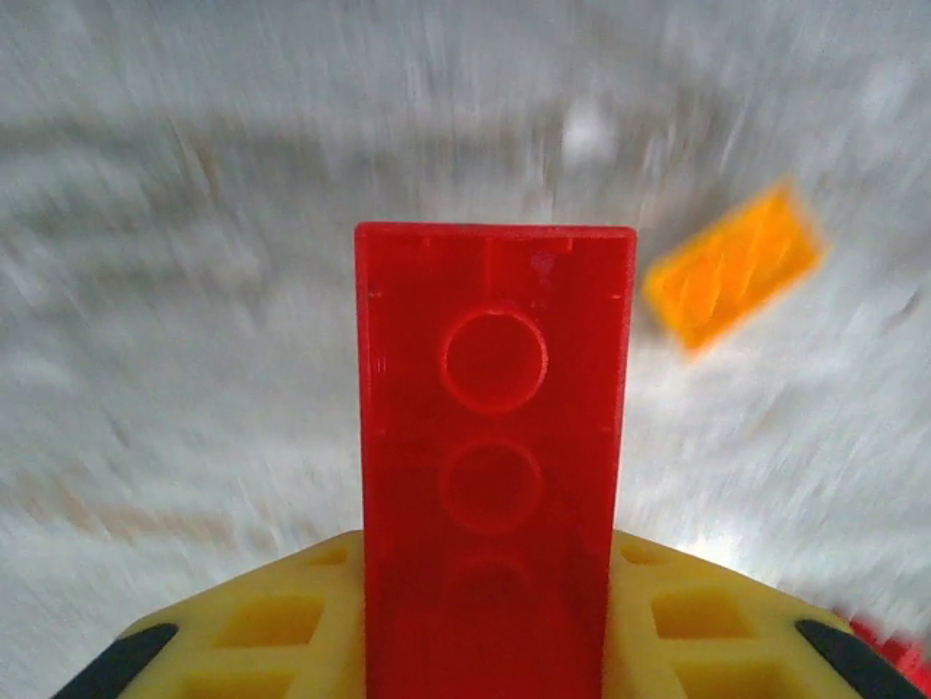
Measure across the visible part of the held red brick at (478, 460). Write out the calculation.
Real size ≈ 3.1 cm
Edge pixels: (362, 460), (617, 460)
Apparent size = 617 − 362 = 255 px
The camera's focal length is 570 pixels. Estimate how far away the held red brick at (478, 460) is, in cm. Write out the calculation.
Distance from the camera = focal length × real size / apparent size = 570 × 3.1 / 255 = 6.9 cm
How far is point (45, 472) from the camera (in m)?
0.176
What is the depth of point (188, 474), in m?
0.183
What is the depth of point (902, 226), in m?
0.232
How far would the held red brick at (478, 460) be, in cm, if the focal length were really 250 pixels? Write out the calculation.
Distance from the camera = focal length × real size / apparent size = 250 × 3.1 / 255 = 3.0 cm
